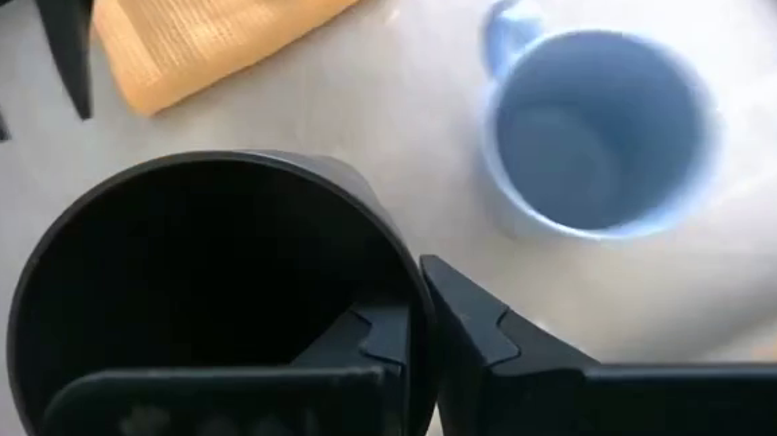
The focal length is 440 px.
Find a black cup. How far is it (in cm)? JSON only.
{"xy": [206, 260], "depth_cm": 13.4}
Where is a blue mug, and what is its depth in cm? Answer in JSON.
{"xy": [598, 139], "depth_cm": 25.4}
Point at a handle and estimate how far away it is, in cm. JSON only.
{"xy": [512, 23], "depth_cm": 19.0}
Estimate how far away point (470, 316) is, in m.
0.073
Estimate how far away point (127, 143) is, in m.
0.301
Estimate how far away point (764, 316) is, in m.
0.237
